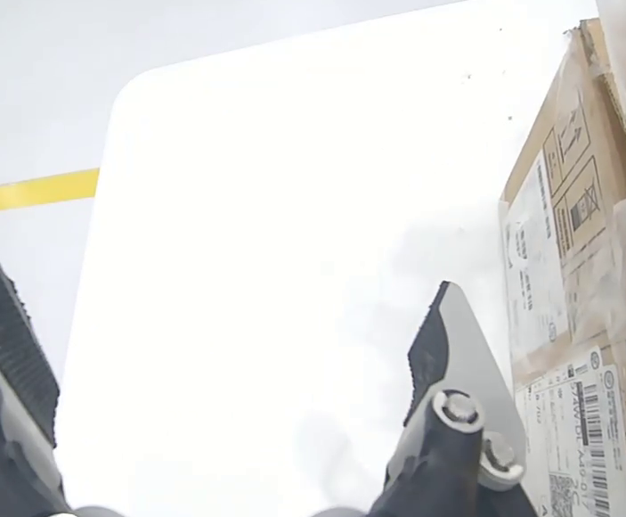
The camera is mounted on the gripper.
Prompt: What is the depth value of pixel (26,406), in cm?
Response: Around 8.8cm.

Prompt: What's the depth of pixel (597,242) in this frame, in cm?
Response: Around 19.4cm.

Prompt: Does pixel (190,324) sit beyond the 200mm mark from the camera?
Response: Yes.

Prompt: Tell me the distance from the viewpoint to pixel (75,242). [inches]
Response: Around 45.7in.

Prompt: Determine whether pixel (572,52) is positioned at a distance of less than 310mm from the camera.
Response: Yes.

